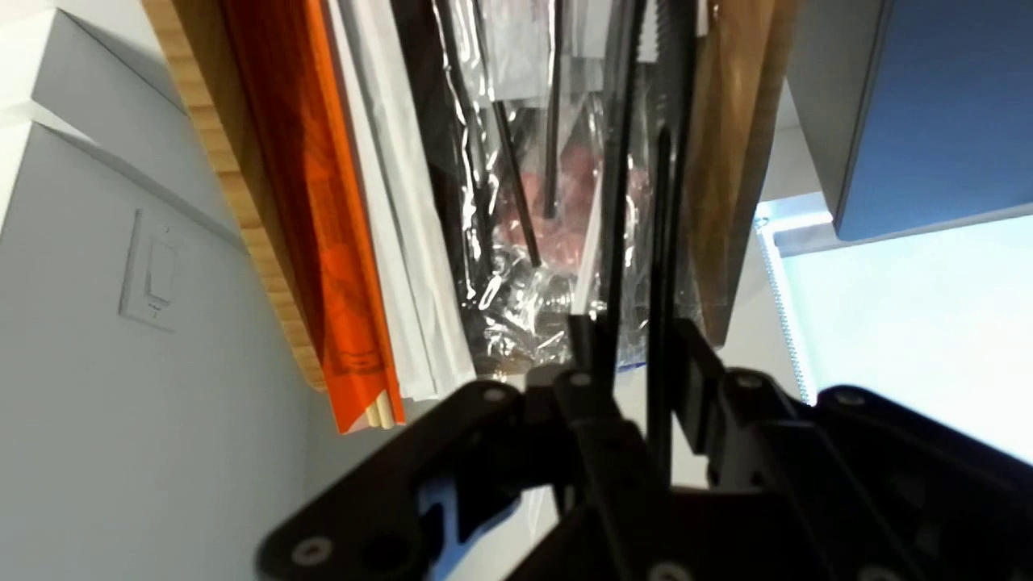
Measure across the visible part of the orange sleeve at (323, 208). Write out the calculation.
Actual size ≈ 2.9 cm
Opposite edges: (278, 218), (362, 201)
Apparent size = √((362 − 278)² + (218 − 201)²) = 86 px
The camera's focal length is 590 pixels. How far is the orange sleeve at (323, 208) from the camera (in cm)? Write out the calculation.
Depth = focal length × actual size ÷ apparent size = 590 × 2.9 ÷ 86 = 19.9 cm
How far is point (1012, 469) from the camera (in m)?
0.100
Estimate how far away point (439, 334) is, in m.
0.228
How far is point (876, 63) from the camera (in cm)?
21.0
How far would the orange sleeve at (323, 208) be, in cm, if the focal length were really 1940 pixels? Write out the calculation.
Depth = focal length × actual size ÷ apparent size = 1940 × 2.9 ÷ 86 = 65.4 cm
